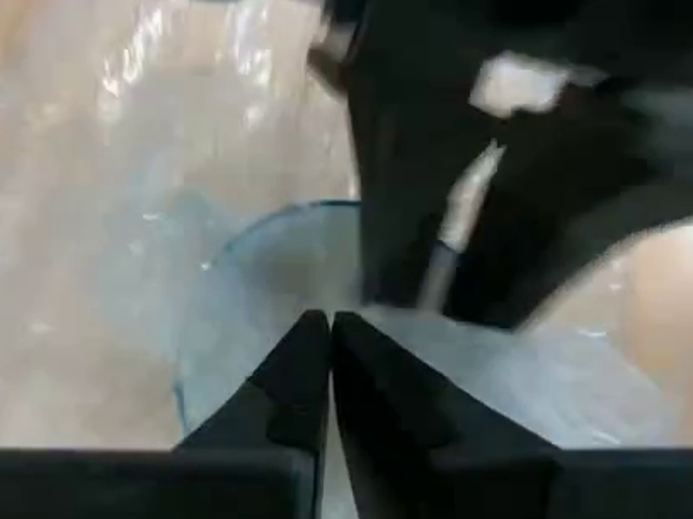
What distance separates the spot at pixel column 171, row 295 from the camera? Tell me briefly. It's about 23.2cm away.
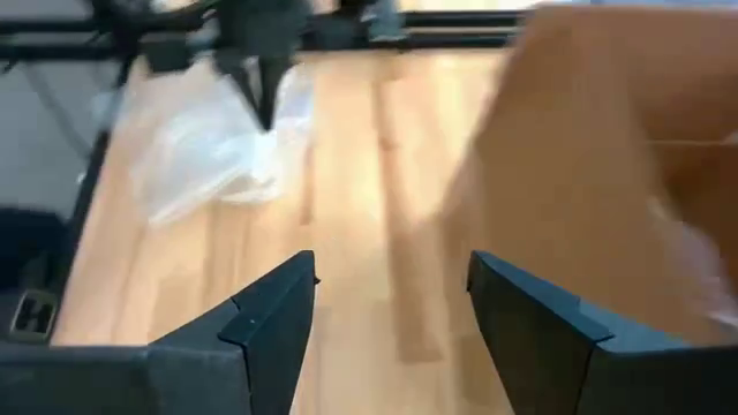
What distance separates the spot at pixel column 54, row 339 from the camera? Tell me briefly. It's about 38.0cm away.
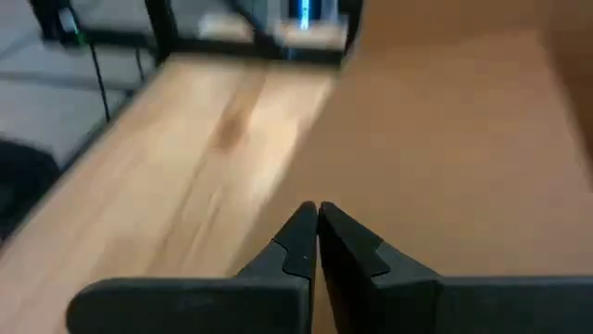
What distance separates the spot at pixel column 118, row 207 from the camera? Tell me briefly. It's about 32.2cm away.
